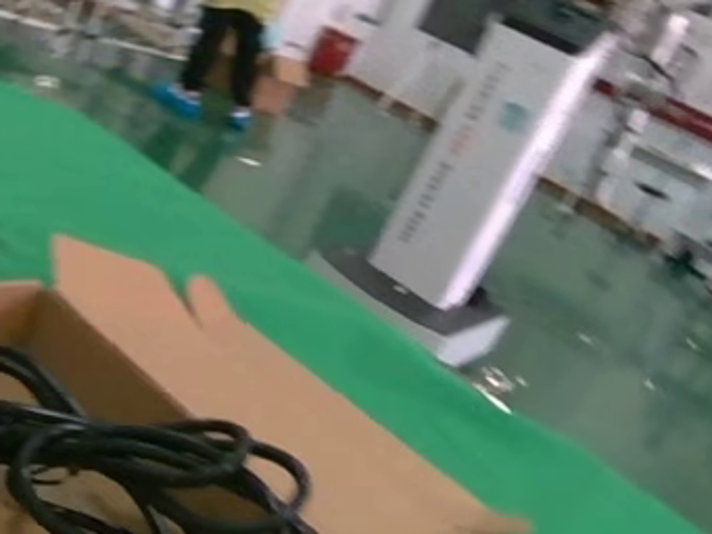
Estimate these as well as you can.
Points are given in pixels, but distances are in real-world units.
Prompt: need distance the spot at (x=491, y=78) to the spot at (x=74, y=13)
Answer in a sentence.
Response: They're about 10.4 ft apart.

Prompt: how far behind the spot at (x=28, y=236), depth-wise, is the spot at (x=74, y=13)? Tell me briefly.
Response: Approximately 13.2 ft.

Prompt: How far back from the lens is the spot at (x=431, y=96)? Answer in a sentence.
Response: The camera is 22.1 ft from the spot at (x=431, y=96).

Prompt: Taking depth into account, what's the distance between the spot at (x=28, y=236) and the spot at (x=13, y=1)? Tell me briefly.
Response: ~14.9 ft

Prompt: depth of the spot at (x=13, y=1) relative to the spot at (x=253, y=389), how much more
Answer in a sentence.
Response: It's 13.0 ft deeper.

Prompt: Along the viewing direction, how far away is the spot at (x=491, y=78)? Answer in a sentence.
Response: It's 7.9 ft away.

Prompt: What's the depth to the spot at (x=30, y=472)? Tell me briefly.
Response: Approximately 1.1 ft.

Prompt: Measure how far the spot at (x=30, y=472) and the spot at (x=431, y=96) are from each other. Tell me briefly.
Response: Roughly 21.6 ft.

